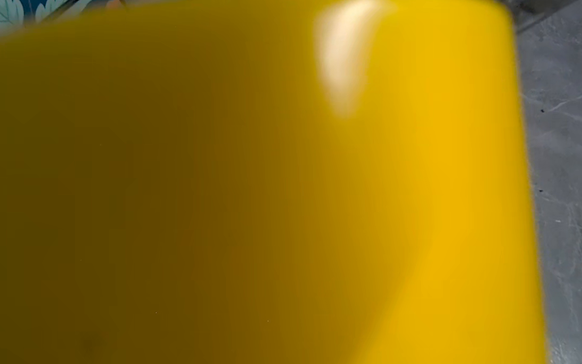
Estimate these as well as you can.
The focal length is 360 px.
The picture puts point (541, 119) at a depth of 14.2 inches.
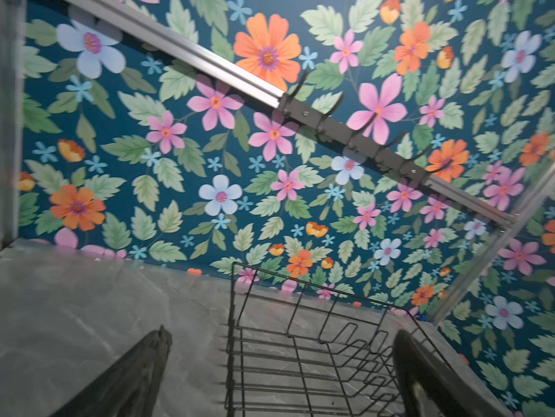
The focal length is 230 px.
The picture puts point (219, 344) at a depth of 16.2 inches.
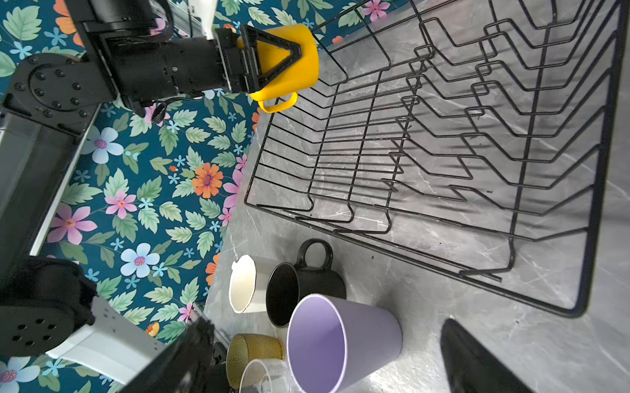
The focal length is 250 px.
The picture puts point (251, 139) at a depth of 35.5 inches.
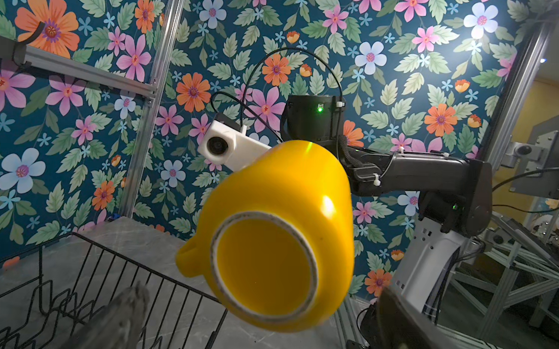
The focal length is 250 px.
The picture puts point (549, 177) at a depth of 25.5 inches.
